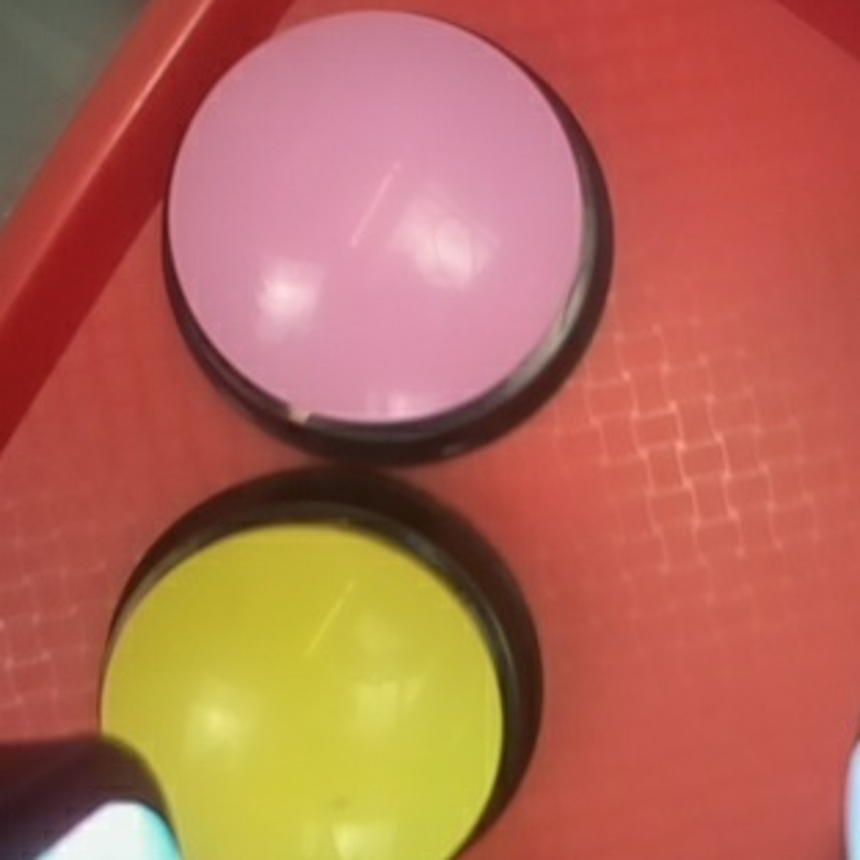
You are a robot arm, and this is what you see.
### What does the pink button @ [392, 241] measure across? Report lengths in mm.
76 mm

